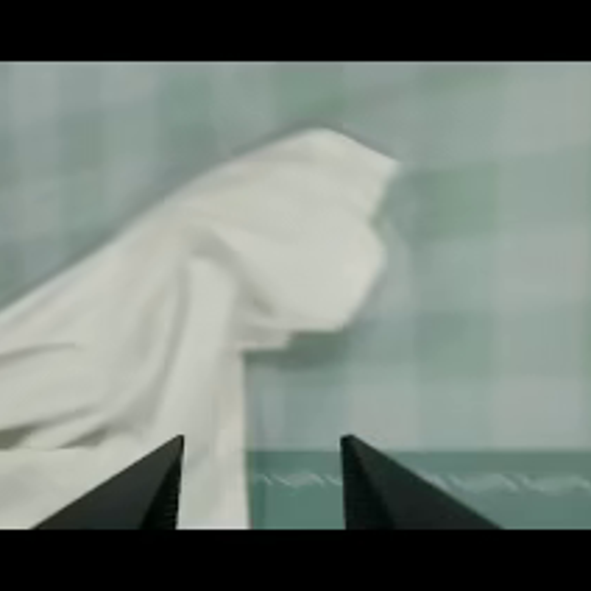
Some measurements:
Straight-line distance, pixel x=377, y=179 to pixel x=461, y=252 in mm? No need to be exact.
Approximately 59 mm.
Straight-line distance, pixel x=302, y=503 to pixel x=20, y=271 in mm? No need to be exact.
Approximately 261 mm.
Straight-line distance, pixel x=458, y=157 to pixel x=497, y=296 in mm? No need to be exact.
Approximately 74 mm.
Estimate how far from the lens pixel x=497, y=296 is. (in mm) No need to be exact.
Approximately 335 mm.
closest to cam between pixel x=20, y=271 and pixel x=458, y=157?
Pixel x=458, y=157.
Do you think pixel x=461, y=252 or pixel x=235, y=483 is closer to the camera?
Pixel x=461, y=252.
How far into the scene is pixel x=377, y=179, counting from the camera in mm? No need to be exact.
Approximately 351 mm.
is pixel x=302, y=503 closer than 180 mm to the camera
No.
